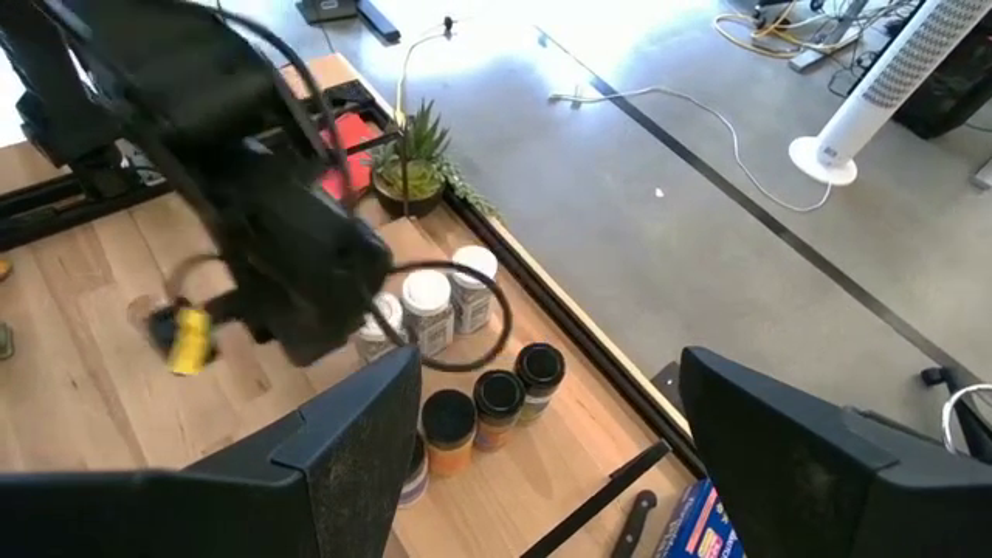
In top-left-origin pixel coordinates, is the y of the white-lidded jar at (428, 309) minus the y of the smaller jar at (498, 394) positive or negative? negative
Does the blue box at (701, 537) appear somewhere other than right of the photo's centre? no
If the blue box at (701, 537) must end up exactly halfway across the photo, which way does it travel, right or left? left
